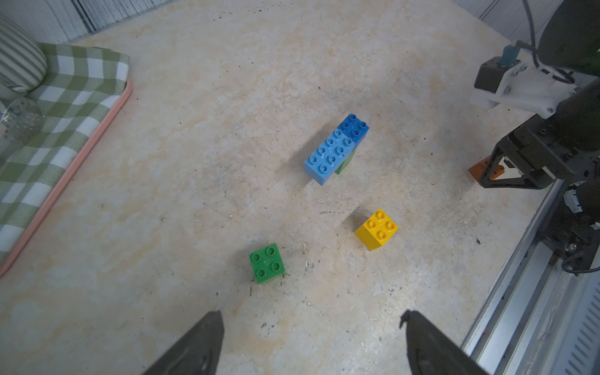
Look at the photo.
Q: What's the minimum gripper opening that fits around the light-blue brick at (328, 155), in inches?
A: 1.3 in wide.
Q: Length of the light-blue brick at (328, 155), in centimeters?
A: It measures roughly 6.6 cm.
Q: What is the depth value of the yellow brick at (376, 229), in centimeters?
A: Close to 24.6 cm.
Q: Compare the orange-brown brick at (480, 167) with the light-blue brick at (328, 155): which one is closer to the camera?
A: The light-blue brick is closer.
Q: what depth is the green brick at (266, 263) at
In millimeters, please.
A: Around 221 mm.
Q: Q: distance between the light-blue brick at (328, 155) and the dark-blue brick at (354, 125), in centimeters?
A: Around 5.7 cm.
